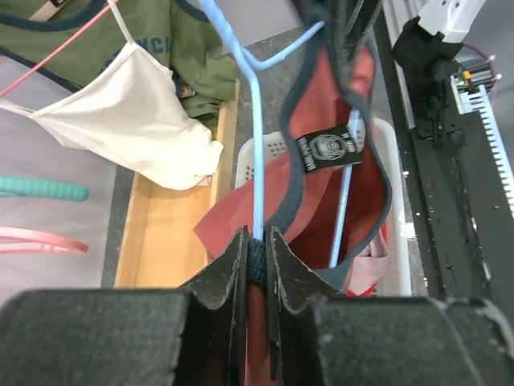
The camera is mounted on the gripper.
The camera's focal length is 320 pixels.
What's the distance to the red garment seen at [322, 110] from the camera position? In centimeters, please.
24.4 centimeters

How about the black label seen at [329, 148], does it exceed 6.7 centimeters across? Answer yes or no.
No

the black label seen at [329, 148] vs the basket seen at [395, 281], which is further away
The basket

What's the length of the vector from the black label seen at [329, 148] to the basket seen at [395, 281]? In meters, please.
0.284 meters

